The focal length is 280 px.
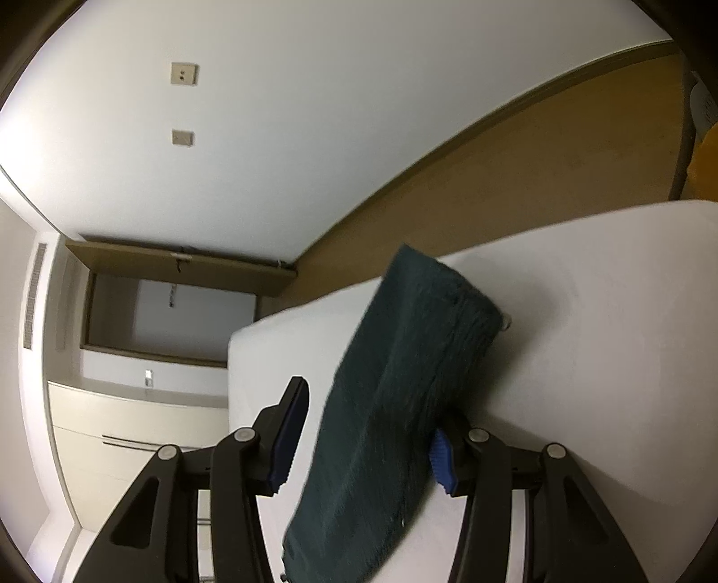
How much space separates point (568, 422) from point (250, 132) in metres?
1.209

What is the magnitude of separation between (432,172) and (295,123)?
0.584 m

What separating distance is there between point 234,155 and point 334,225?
86.2 centimetres

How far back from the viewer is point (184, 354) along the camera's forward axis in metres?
2.724

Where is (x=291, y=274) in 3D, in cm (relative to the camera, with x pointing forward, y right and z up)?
(224.8, -57.4, 29.7)

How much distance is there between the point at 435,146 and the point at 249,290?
89.72 inches

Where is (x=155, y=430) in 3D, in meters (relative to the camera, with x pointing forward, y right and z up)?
(1.690, -1.730, -1.024)

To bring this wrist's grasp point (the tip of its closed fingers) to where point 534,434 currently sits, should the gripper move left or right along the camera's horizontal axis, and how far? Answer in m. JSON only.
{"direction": "right", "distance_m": 0.080}

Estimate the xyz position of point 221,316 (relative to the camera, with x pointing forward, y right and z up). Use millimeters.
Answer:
(3066, -1698, -83)

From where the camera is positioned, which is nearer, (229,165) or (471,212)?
(471,212)

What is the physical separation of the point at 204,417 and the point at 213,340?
47.08 inches

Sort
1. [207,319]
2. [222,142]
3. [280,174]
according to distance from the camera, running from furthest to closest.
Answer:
[207,319]
[280,174]
[222,142]

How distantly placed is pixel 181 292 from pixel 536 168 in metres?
3.626

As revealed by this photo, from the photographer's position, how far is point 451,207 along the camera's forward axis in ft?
3.023

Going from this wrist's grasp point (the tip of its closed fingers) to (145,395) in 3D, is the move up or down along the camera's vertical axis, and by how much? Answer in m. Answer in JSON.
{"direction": "down", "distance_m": 0.751}

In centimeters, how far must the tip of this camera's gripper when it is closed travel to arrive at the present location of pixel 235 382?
104.6

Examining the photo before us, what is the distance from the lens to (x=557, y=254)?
10.4 centimetres

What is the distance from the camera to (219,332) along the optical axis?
299.9 cm

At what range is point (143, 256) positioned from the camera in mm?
1707

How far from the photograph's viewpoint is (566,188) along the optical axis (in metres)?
0.548

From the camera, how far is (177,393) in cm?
215.7

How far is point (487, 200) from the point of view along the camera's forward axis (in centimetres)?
78.6

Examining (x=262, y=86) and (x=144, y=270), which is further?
(x=144, y=270)

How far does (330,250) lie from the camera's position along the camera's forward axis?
1.756m

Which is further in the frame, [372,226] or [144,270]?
[144,270]

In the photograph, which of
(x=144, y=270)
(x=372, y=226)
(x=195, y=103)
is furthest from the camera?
(x=144, y=270)

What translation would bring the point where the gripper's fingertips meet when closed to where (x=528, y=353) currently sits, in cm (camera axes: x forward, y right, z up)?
(-1.7, 7.9, 1.6)
